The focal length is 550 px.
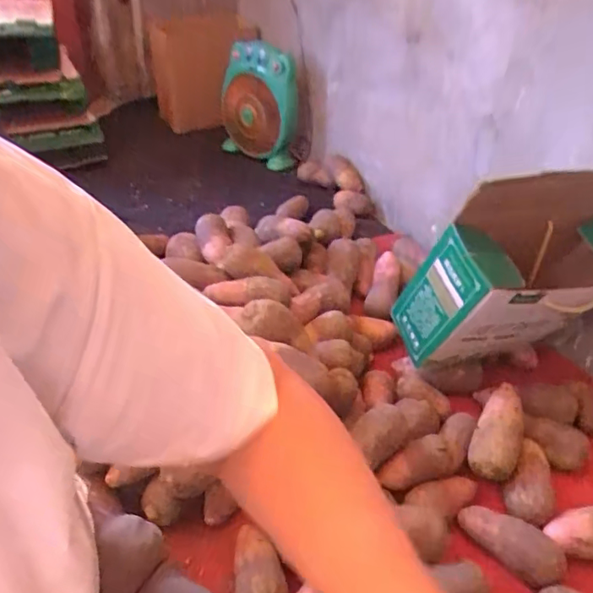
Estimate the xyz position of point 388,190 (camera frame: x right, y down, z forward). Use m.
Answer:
(0.240, -0.278, 1.434)

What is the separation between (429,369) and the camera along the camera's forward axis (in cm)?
101.7

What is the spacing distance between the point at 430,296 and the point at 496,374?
237 millimetres

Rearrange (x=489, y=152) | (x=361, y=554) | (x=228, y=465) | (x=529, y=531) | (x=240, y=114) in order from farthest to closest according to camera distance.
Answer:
(x=240, y=114) > (x=489, y=152) > (x=529, y=531) > (x=228, y=465) > (x=361, y=554)

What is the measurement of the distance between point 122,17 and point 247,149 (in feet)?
1.753

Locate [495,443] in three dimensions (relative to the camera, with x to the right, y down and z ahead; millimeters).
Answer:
(312, 231, 857)

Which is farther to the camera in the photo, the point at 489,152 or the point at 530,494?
the point at 489,152

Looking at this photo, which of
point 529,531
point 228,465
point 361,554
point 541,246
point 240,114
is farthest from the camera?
point 240,114

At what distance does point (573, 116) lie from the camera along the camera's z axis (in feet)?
3.527

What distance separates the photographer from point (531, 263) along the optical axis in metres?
0.981

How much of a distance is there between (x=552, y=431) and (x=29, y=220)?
0.940 meters

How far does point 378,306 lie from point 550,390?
1.313ft

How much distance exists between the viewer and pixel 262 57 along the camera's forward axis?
1.343 m

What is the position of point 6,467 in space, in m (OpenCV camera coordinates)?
(-0.112, 0.066, 0.211)

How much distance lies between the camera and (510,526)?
809 millimetres

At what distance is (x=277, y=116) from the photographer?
1423 millimetres

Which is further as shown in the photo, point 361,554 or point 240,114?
point 240,114

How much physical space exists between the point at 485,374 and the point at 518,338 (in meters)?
0.102

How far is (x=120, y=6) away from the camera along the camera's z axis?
157.4 cm

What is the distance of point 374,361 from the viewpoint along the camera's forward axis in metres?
1.096

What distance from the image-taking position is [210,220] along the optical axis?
3.688ft

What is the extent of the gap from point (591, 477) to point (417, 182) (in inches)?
29.31

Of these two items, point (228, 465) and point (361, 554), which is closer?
point (361, 554)
